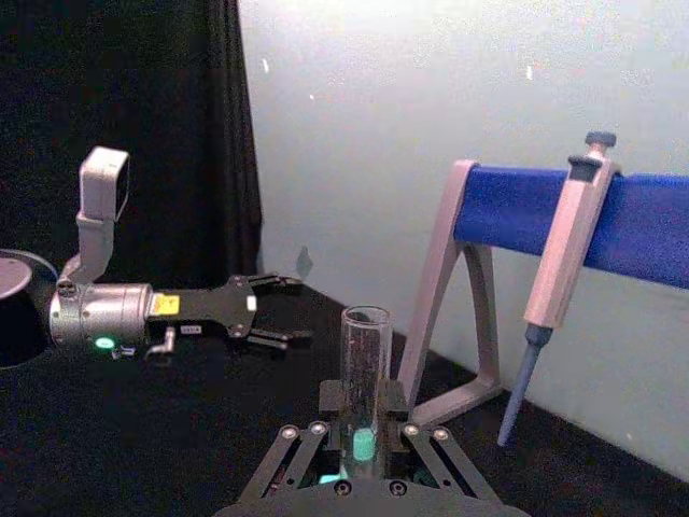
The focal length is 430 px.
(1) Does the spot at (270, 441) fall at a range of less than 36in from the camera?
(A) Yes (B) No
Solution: (A)
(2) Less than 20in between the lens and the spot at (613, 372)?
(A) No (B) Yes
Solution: (B)
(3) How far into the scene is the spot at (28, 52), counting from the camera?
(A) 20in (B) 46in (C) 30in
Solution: (C)
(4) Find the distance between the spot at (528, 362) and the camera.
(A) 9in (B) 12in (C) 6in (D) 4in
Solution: (B)
